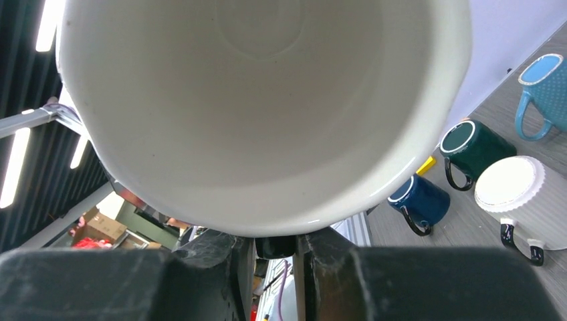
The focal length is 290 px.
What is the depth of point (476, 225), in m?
0.476
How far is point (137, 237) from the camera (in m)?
3.475
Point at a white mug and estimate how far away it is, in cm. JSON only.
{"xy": [265, 106], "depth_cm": 11.4}
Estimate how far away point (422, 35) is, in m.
0.080
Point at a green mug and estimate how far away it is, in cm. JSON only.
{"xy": [473, 147], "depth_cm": 47.3}
